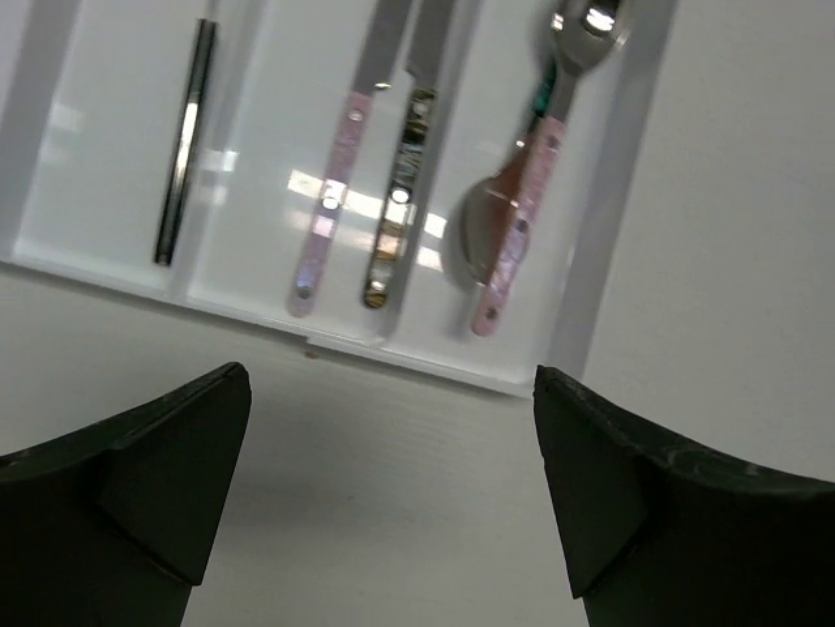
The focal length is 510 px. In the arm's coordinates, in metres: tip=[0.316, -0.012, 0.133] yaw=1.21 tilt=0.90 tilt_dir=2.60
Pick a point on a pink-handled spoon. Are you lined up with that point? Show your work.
Pink-handled spoon: at (516, 229)
Spot straight below the gripper: (352, 353)
Offset right in the image ~ 0.080 m
Offset up in the image ~ 0.060 m
Image right, in the arm's axes = (cos(yaw), sin(yaw)) = (cos(1.21), sin(1.21)) = (0.353, 0.936)
Image up, in the arm's axes = (-sin(yaw), cos(yaw)) = (-0.936, 0.353)
Move = offset right * image right + offset up * image up = 0.080 * (0.353, 0.936) + 0.060 * (-0.936, 0.353) = (-0.028, 0.096) m
New position = tip + move = (0.316, -0.012) + (-0.028, 0.096) = (0.288, 0.084) m
Distance to move = sqrt((-0.028)**2 + 0.096**2) = 0.100 m
Lined up (within 0.02 m)? 0.100 >= 0.02, so no
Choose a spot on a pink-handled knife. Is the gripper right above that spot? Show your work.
Pink-handled knife: at (328, 216)
Spot straight below the gripper: (352, 353)
Offset right in the image ~ -0.011 m
Offset up in the image ~ 0.069 m
Image right, in the arm's axes = (cos(yaw), sin(yaw)) = (cos(1.21), sin(1.21)) = (0.353, 0.936)
Image up, in the arm's axes = (-sin(yaw), cos(yaw)) = (-0.936, 0.353)
Move = offset right * image right + offset up * image up = -0.011 * (0.353, 0.936) + 0.069 * (-0.936, 0.353) = (-0.068, 0.014) m
New position = tip + move = (0.316, -0.012) + (-0.068, 0.014) = (0.248, 0.002) m
Distance to move = sqrt((-0.068)**2 + 0.014**2) = 0.069 m
Lined up (within 0.02 m)? 0.069 >= 0.02, so no
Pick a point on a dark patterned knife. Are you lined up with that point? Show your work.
Dark patterned knife: at (394, 210)
Spot straight below the gripper: (352, 353)
Offset right in the image ~ 0.023 m
Offset up in the image ~ 0.072 m
Image right, in the arm's axes = (cos(yaw), sin(yaw)) = (cos(1.21), sin(1.21)) = (0.353, 0.936)
Image up, in the arm's axes = (-sin(yaw), cos(yaw)) = (-0.936, 0.353)
Move = offset right * image right + offset up * image up = 0.023 * (0.353, 0.936) + 0.072 * (-0.936, 0.353) = (-0.059, 0.047) m
New position = tip + move = (0.316, -0.012) + (-0.059, 0.047) = (0.257, 0.035) m
Distance to move = sqrt((-0.059)**2 + 0.047**2) = 0.075 m
Lined up (within 0.02 m)? 0.075 >= 0.02, so no
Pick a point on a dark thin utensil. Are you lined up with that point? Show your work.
Dark thin utensil: at (184, 145)
Spot straight below the gripper: (352, 353)
Offset right in the image ~ -0.079 m
Offset up in the image ~ 0.099 m
Image right, in the arm's axes = (cos(yaw), sin(yaw)) = (cos(1.21), sin(1.21)) = (0.353, 0.936)
Image up, in the arm's axes = (-sin(yaw), cos(yaw)) = (-0.936, 0.353)
Move = offset right * image right + offset up * image up = -0.079 * (0.353, 0.936) + 0.099 * (-0.936, 0.353) = (-0.121, -0.039) m
New position = tip + move = (0.316, -0.012) + (-0.121, -0.039) = (0.195, -0.051) m
Distance to move = sqrt((-0.121)**2 + (-0.039)**2) = 0.127 m
Lined up (within 0.02 m)? 0.127 >= 0.02, so no
